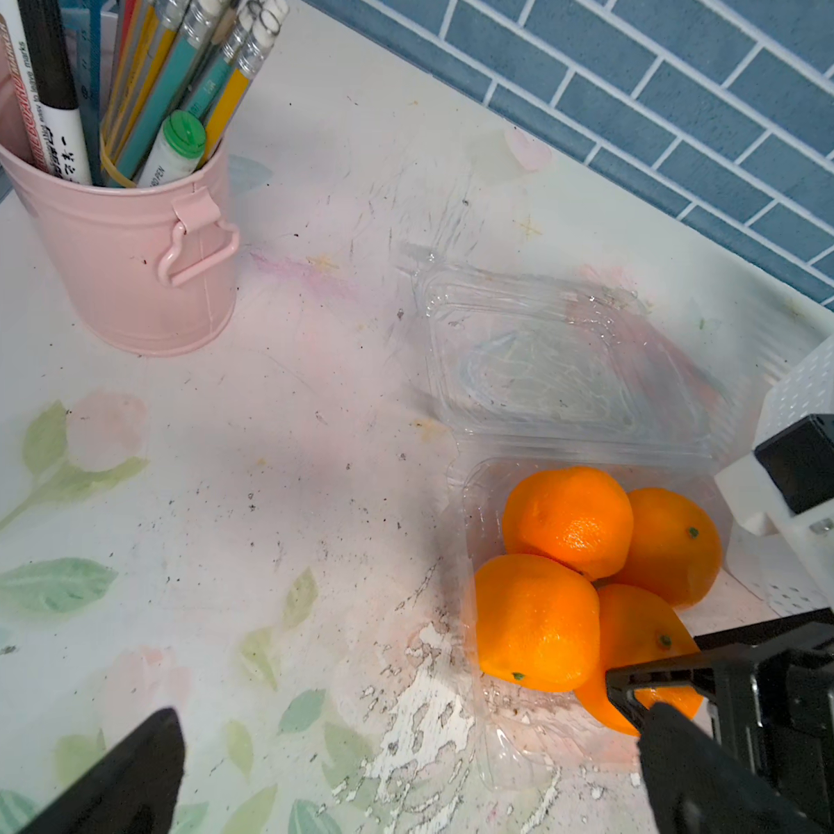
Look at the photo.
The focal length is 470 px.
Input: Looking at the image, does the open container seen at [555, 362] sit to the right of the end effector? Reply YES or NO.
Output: YES.
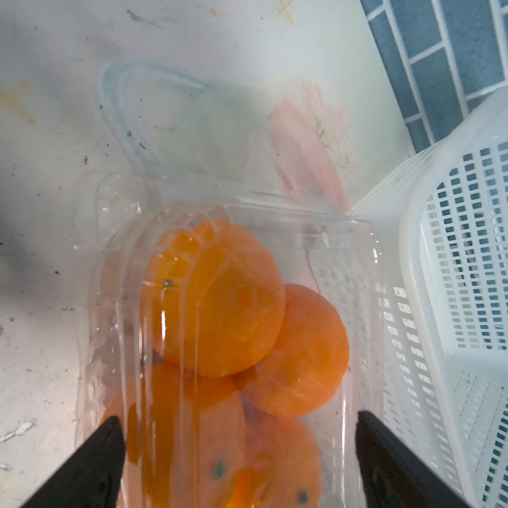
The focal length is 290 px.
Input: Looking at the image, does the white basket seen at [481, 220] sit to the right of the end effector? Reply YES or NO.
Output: YES.
